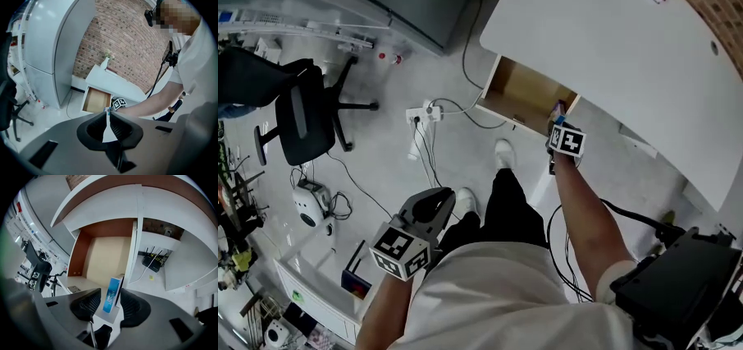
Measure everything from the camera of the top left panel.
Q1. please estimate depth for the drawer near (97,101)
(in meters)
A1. Looks like 0.626 meters.

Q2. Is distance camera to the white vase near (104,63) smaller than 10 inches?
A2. no

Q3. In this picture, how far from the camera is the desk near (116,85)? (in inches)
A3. Roughly 26.1 inches from the viewpoint.

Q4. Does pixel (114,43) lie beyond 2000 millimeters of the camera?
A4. no

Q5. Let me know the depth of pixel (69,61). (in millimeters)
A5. About 561 millimeters.

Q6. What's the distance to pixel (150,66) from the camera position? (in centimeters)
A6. The camera is 106.5 centimeters from pixel (150,66).

